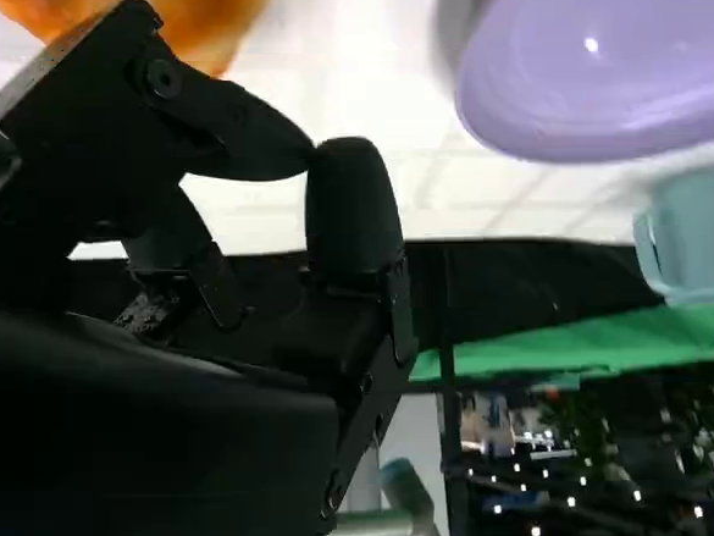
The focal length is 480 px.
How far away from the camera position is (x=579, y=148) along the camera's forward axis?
0.271m

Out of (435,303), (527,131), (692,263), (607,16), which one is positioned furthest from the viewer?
(435,303)

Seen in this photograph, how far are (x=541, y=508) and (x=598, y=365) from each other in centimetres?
526.3

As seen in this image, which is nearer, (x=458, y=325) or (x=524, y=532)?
(x=458, y=325)

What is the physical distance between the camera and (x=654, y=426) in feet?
6.828

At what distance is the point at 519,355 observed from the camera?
0.877 m

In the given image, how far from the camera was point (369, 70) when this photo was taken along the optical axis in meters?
0.223

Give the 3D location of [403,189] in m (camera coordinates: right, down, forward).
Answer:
(0.034, -0.057, 0.352)

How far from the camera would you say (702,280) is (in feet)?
1.153

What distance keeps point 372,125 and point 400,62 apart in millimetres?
51

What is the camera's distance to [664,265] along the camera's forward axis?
0.369 meters

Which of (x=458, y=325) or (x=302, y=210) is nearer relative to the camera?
(x=302, y=210)

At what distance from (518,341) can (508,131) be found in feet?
2.247

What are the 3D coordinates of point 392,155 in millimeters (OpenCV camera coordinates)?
(22, -70, 303)

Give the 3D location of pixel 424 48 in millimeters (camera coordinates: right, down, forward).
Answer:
(29, -96, 211)

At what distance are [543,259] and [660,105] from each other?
2.215 feet

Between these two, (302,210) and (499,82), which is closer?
(499,82)

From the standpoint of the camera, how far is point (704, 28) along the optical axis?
214 millimetres

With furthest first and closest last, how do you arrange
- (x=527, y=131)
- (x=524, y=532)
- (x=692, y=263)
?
(x=524, y=532) > (x=692, y=263) > (x=527, y=131)

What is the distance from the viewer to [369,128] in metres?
0.271

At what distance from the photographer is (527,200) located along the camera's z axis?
397mm

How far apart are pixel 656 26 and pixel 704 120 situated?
3.23 inches

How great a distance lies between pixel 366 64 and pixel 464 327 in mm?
684
